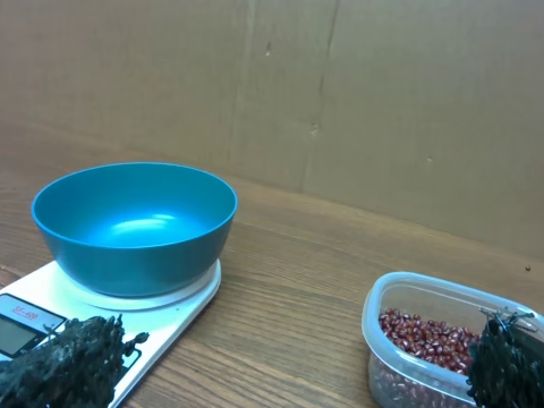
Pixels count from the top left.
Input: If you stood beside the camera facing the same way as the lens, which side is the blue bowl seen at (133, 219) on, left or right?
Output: left
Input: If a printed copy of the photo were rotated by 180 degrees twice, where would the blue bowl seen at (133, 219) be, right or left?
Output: left
